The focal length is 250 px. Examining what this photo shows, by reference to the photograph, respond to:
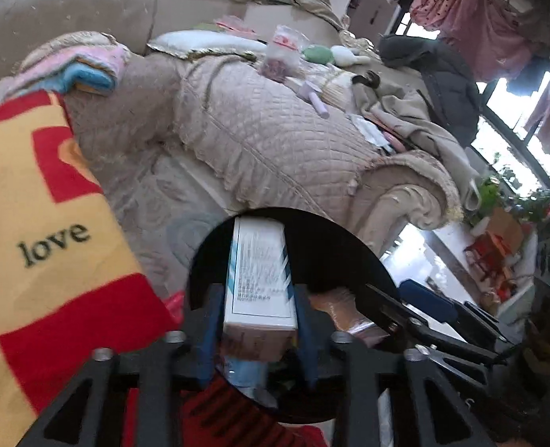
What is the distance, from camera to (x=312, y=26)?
1.136 meters

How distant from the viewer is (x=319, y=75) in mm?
929

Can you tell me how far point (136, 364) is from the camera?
0.061m

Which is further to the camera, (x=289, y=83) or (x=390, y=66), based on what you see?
(x=390, y=66)

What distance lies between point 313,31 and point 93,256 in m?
1.608

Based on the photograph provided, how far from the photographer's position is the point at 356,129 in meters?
0.801

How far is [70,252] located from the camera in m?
0.118

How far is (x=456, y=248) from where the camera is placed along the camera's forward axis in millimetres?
1343

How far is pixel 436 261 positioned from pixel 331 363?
1.530 meters

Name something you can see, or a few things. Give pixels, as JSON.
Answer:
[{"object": "window", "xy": [515, 105]}]

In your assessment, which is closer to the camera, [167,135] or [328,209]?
[328,209]

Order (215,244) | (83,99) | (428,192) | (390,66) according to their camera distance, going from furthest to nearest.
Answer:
(390,66)
(83,99)
(428,192)
(215,244)

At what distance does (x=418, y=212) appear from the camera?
503 mm

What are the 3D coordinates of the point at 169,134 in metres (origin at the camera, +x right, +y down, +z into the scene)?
(-0.482, -0.419, 1.016)

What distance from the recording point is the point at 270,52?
904 millimetres

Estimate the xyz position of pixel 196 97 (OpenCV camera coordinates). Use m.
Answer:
(-0.308, -0.512, 0.861)

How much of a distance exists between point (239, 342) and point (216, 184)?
911 millimetres

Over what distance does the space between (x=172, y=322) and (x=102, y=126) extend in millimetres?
945
